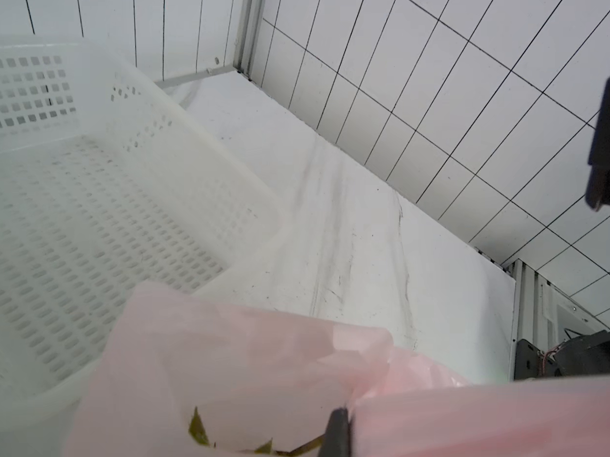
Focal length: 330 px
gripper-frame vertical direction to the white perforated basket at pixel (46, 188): down
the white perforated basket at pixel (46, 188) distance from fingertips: 42.0 centimetres
